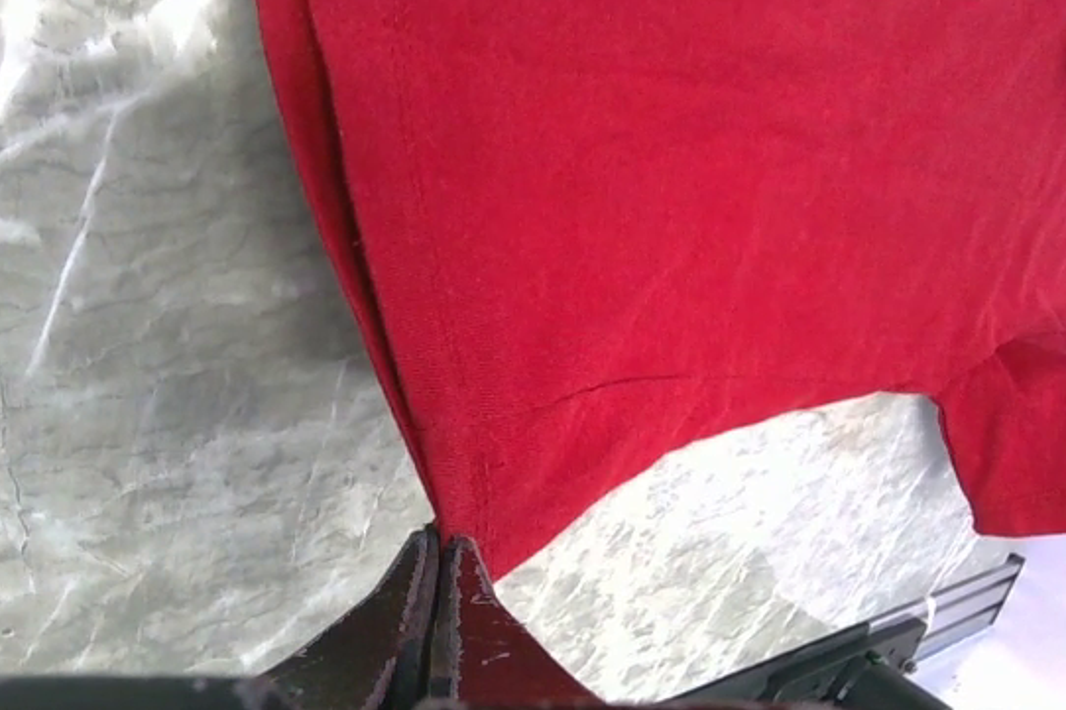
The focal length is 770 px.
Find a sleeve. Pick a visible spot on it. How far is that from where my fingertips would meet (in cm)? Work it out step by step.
Where the fingertips would meet: at (446, 551), depth ≈ 14.9 cm
Sleeve: at (1023, 419), depth ≈ 41.8 cm
Forward = object depth - fingertip depth = 41.8 - 14.9 = 26.9 cm
Right of the fingertips ≈ 30.6 cm
Down from the fingertips ≈ -3.9 cm
Distance = √(forward² + right² + down²) = √(26.9² + 30.6² + (-3.9)²) = 40.9 cm
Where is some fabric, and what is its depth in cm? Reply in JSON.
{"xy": [634, 223], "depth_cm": 24.2}
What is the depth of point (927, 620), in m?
0.599
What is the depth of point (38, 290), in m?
0.162
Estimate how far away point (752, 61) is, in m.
0.240
